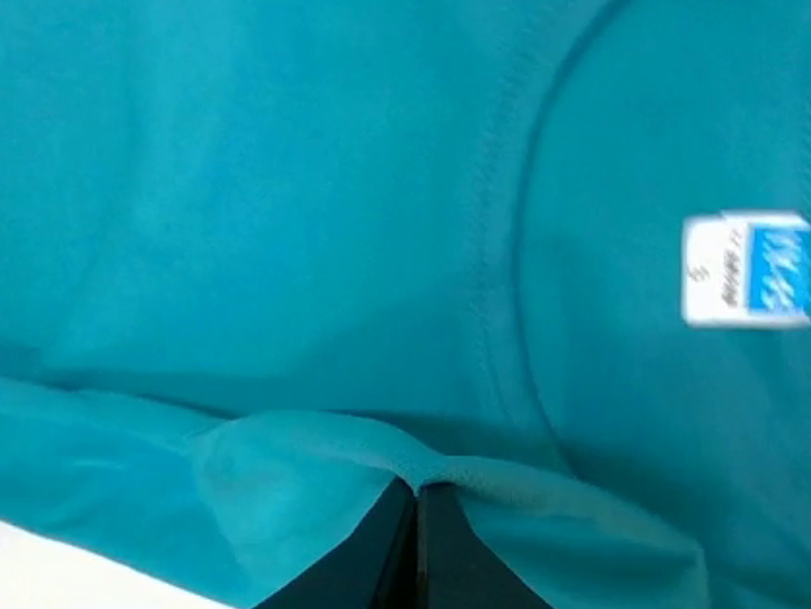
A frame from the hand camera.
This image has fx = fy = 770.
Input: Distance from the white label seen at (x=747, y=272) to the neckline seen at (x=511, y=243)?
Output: About 0.062 m.
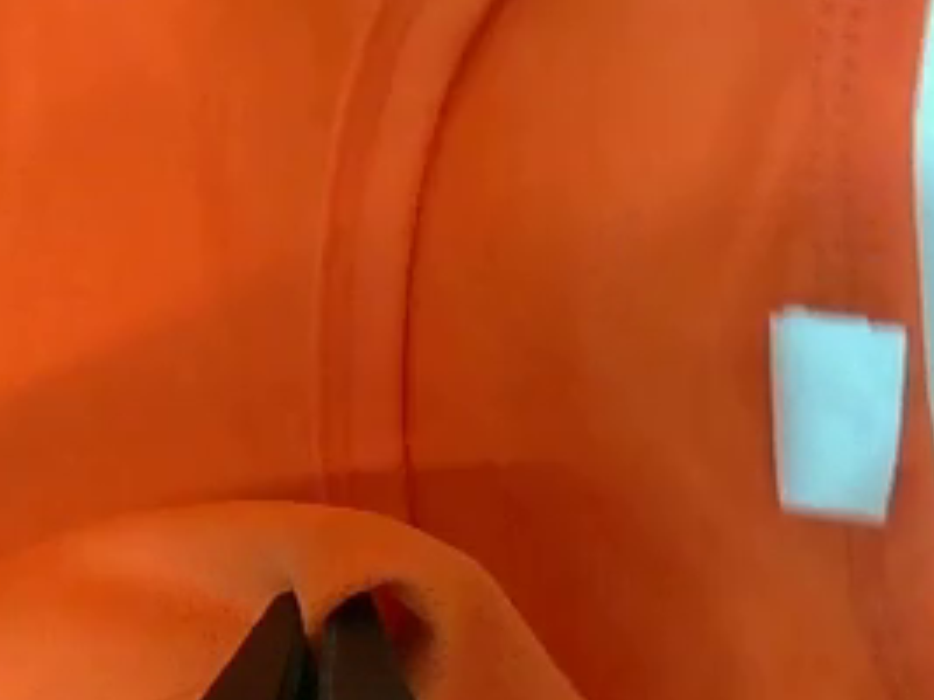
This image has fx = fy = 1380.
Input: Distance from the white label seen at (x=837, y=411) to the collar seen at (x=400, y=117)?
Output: About 0.073 m.
